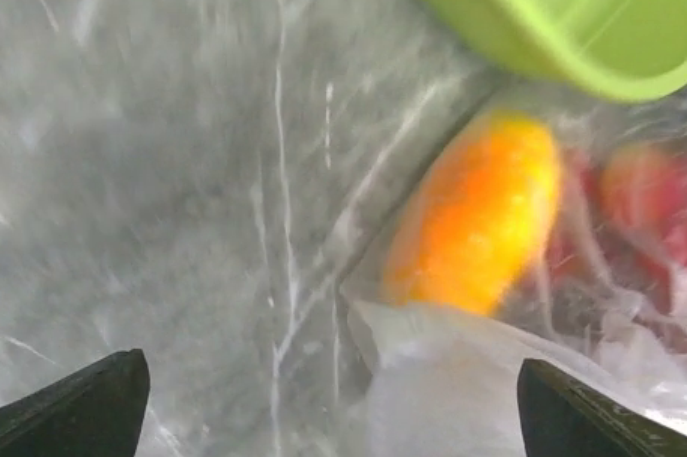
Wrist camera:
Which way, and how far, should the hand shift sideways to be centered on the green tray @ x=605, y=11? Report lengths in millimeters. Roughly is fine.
right by 130 millimeters
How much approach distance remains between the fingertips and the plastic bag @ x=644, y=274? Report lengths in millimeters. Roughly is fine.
98 millimeters
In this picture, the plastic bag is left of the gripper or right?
right
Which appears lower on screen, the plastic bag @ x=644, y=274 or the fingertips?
the fingertips
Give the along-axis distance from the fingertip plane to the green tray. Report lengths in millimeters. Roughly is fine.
240 millimeters
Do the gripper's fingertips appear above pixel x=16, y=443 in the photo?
yes
